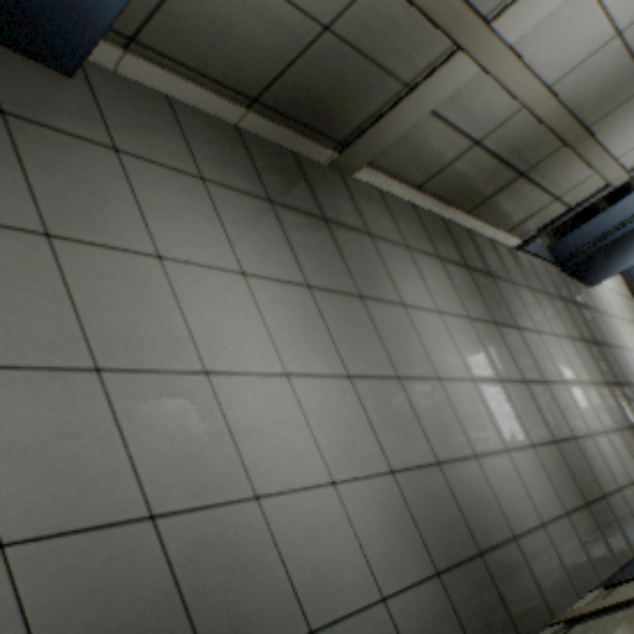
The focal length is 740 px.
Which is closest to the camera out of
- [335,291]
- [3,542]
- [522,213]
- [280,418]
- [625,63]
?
[3,542]

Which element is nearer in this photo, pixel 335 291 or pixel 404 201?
pixel 335 291

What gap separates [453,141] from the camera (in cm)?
521

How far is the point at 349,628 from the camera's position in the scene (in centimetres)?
251

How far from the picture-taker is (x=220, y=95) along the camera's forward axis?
383cm

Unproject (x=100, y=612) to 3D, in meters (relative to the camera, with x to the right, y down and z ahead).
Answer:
(-0.57, 0.77, 1.79)

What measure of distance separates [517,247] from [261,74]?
4.29m

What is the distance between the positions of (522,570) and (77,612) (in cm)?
279

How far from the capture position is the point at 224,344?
2.89 m

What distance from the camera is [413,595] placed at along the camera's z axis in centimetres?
293

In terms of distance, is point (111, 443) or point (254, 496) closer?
point (111, 443)

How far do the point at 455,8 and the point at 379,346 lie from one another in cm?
167

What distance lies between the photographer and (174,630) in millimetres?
1931

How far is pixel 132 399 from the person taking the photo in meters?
2.33

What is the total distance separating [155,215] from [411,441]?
1642mm

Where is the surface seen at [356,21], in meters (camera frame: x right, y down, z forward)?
(0.17, -1.34, 3.81)

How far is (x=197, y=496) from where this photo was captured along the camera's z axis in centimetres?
230

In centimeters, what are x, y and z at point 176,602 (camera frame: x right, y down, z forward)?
(-41, 83, 199)

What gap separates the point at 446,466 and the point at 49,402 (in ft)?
7.62

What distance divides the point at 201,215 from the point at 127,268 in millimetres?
673

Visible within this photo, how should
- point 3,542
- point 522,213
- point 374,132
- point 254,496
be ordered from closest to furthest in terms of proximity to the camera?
point 3,542
point 254,496
point 374,132
point 522,213

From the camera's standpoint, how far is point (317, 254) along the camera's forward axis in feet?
13.0

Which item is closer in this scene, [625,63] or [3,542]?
[3,542]
